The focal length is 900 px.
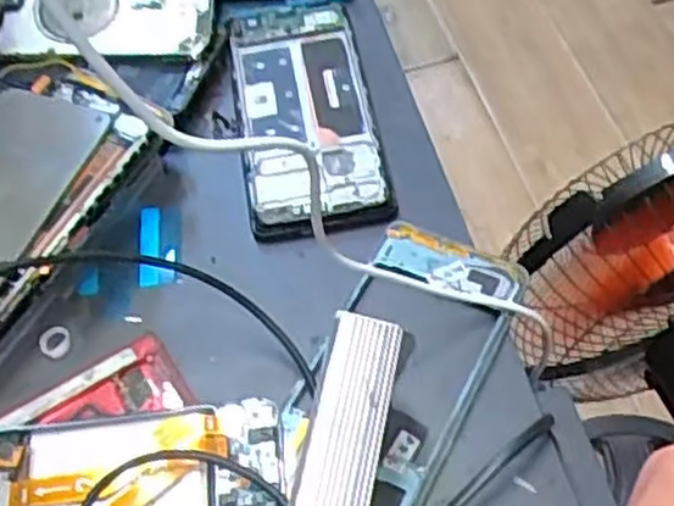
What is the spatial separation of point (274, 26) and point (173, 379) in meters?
0.23

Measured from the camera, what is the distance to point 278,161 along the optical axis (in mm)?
468

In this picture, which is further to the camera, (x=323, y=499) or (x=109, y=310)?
(x=109, y=310)

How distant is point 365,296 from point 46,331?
15.0cm

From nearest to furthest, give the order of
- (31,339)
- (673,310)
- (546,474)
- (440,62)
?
(546,474) → (31,339) → (673,310) → (440,62)

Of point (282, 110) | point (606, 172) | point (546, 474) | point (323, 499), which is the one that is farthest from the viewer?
point (606, 172)

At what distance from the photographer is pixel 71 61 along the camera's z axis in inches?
20.21

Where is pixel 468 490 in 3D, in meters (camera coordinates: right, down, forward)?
(0.054, 0.097, 0.368)

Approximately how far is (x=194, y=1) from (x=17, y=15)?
0.335ft

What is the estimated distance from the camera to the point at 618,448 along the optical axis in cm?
111.8

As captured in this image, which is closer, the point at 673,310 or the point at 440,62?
the point at 673,310

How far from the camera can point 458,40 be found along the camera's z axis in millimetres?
1609

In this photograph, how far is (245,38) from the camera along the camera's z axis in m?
0.52

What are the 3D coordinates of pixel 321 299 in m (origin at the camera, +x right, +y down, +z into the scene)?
(-0.007, 0.022, 0.428)

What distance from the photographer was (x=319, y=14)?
53.1 centimetres

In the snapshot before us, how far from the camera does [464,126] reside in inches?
59.08

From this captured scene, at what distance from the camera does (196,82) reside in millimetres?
506

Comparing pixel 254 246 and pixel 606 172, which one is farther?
pixel 606 172

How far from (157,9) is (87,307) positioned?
0.19 meters

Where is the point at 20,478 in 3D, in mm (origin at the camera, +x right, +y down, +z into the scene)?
(-129, 92, 372)

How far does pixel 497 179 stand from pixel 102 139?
1077 mm

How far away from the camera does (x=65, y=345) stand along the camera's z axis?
1.400 ft

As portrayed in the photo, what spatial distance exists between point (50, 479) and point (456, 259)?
204 mm
